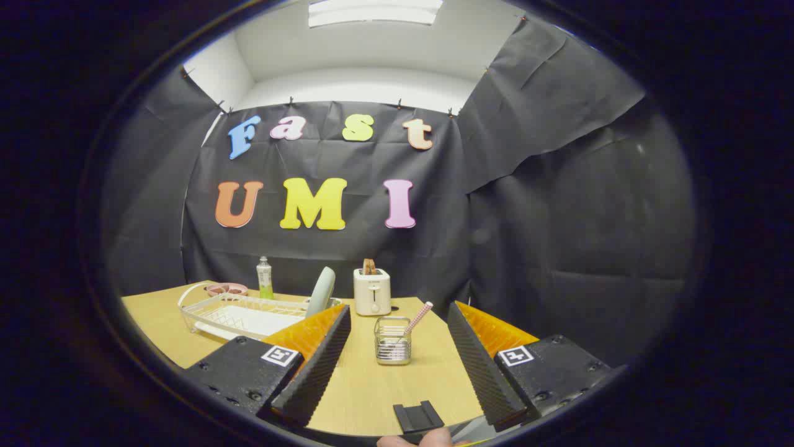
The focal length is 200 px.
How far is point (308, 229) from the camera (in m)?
0.937
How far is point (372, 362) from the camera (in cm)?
31.2
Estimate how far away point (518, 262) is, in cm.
68.3
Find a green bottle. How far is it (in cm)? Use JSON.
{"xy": [264, 279], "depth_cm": 60.9}
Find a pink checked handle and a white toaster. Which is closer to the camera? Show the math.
Pink checked handle: pixel (418, 317), depth ~ 33.3 cm
White toaster: pixel (371, 291), depth ~ 62.2 cm
Depths: 33.3 < 62.2
Answer: pink checked handle
